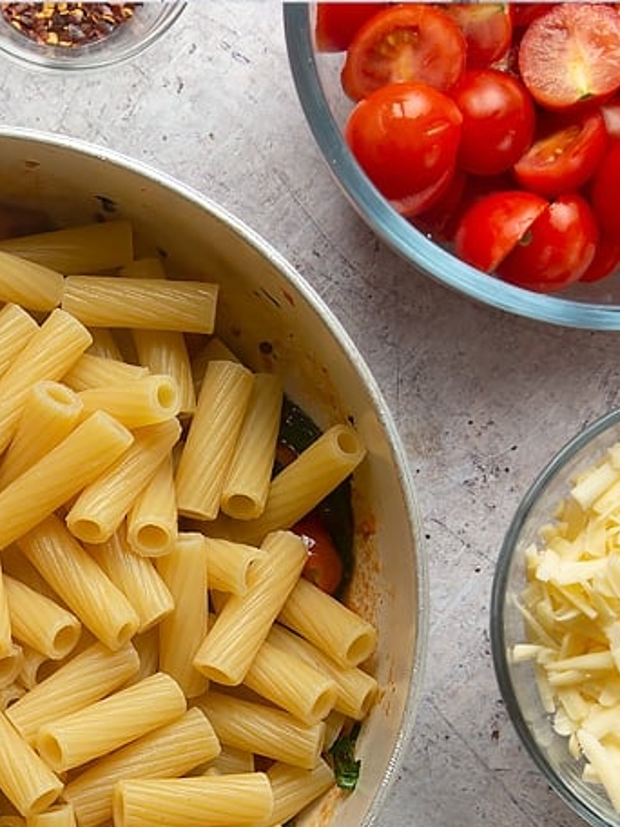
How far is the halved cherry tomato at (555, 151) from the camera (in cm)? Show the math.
Edge pixels: (515, 183), (608, 136)
Physical size ≈ 3.1 cm
Apparent size = √((608 − 515)² + (183 − 136)²) = 104 px
Focal length ≈ 2770 px
Distance = focal length × physical size / apparent size = 2770 × 3.1 / 104 = 82.6 cm
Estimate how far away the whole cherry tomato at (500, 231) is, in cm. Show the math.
Edge pixels: (524, 190), (472, 266)
Physical size ≈ 2.7 cm
Apparent size = √((524 − 472)² + (266 − 190)²) = 92 px
Distance = focal length × physical size / apparent size = 2770 × 2.7 / 92 = 81.3 cm
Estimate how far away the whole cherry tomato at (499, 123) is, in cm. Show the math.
Edge pixels: (494, 69), (494, 177)
Physical size ≈ 3.1 cm
Apparent size = 177 − 69 = 108 px
Distance = focal length × physical size / apparent size = 2770 × 3.1 / 108 = 79.5 cm
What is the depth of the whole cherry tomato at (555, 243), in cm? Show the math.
Edge pixels: (582, 197), (515, 285)
Physical size ≈ 3.2 cm
Apparent size = √((582 − 515)² + (285 − 197)²) = 111 px
Distance = focal length × physical size / apparent size = 2770 × 3.2 / 111 = 79.9 cm
